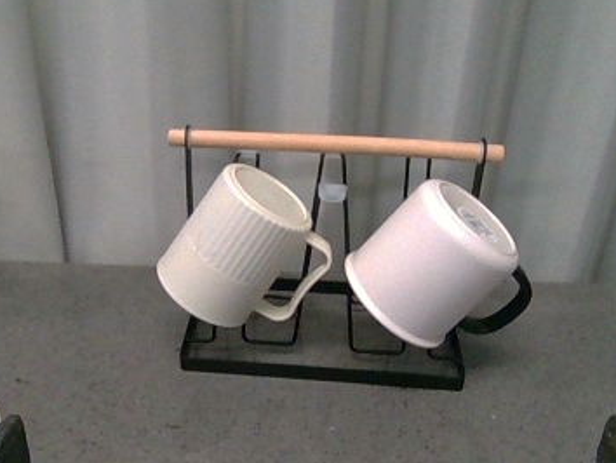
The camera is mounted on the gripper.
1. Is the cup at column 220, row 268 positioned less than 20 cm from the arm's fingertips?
No.
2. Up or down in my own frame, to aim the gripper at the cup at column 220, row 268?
Down.
